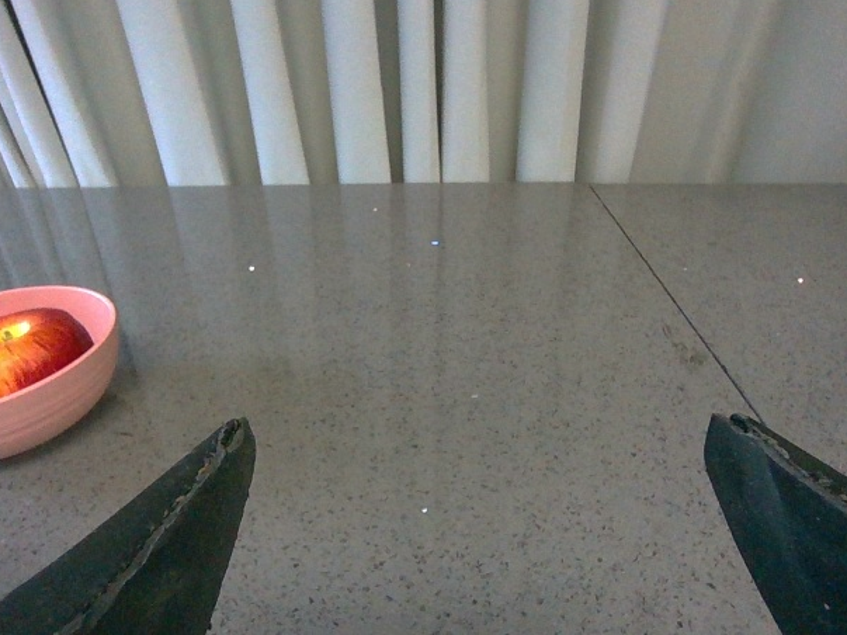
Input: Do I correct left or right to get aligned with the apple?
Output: left
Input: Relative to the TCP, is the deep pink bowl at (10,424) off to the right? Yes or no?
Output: no
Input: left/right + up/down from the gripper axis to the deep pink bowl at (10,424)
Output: 0.221 m to the left, 0.129 m down
